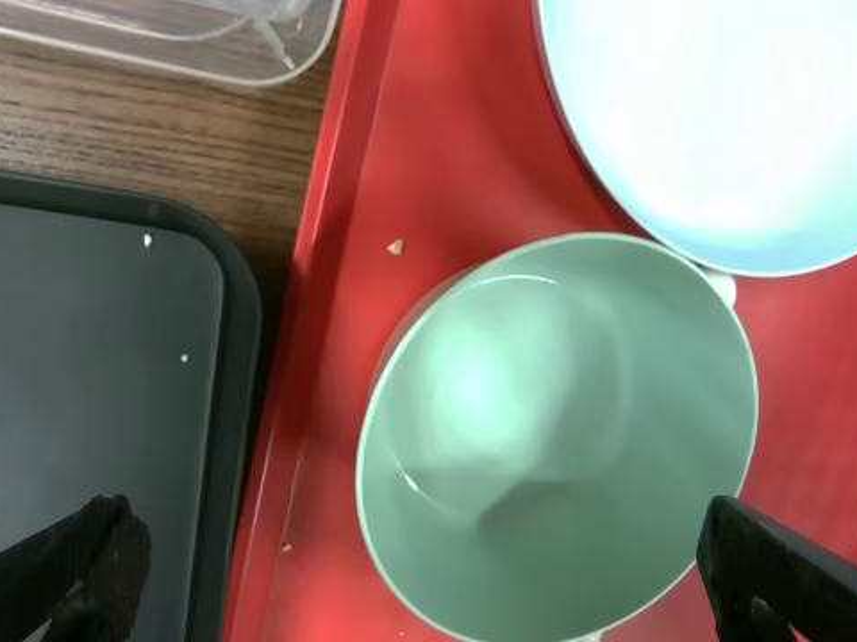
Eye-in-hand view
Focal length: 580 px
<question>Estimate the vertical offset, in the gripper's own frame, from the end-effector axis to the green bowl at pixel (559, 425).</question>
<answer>down 0.052 m</answer>
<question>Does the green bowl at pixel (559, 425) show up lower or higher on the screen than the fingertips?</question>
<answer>higher</answer>
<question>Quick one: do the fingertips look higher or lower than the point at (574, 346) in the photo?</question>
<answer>lower</answer>
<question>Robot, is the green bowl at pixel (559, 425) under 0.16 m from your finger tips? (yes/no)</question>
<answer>yes</answer>
